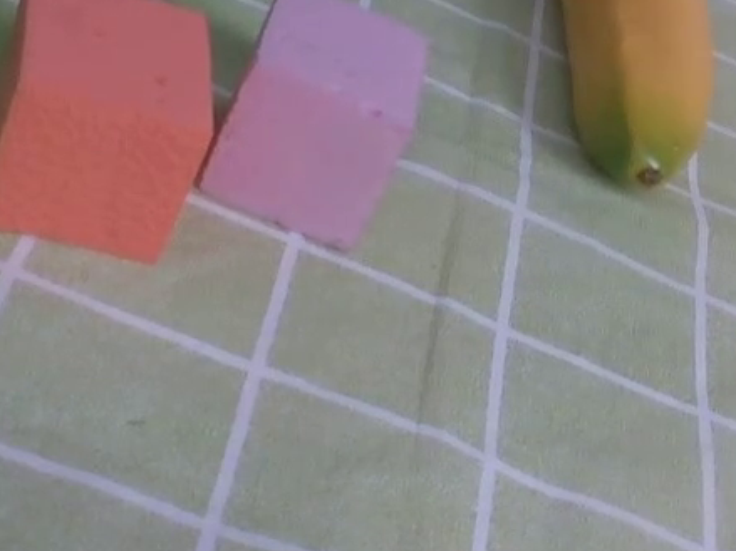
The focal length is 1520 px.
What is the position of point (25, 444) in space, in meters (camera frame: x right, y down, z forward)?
(-0.056, 0.028, 0.249)

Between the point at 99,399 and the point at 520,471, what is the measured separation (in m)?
0.082

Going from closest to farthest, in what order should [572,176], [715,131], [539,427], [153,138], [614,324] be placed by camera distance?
[153,138] → [539,427] → [614,324] → [572,176] → [715,131]

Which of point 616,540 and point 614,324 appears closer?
point 616,540

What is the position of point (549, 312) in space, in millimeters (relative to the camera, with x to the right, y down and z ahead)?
(39, 8, 326)

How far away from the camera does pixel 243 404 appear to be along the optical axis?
0.274 meters

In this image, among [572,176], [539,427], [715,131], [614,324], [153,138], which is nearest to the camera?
[153,138]

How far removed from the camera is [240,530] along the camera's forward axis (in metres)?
0.254

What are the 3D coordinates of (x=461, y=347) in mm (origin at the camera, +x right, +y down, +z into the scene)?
(19, 15, 307)

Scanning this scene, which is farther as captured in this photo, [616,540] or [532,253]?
[532,253]

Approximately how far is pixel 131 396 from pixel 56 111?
51 mm

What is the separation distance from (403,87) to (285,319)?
0.052m

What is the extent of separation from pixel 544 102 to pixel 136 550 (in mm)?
187

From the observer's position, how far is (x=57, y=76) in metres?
0.263

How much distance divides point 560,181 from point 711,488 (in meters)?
0.090

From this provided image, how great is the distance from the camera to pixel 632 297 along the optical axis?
34.2 centimetres

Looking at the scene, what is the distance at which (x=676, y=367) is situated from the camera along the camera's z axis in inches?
13.00

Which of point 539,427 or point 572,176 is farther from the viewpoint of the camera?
point 572,176

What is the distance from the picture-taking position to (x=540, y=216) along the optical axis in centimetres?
35.0

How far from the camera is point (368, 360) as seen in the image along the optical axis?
29.4 centimetres

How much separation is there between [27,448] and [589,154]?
17.8 cm

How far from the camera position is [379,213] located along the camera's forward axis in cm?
32.8

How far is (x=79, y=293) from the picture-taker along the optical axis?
278mm
